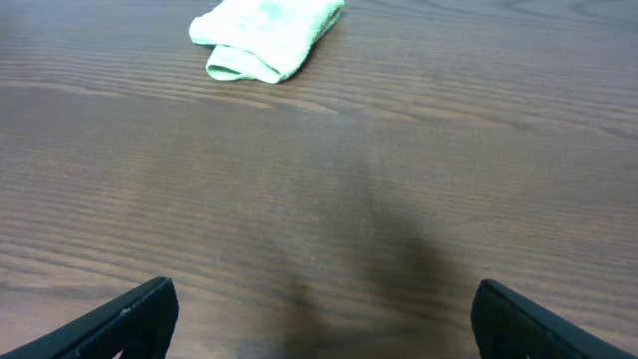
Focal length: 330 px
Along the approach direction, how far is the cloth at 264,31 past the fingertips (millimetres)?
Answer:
Approx. 302mm
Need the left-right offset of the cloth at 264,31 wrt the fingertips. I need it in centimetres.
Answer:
Left: 6cm
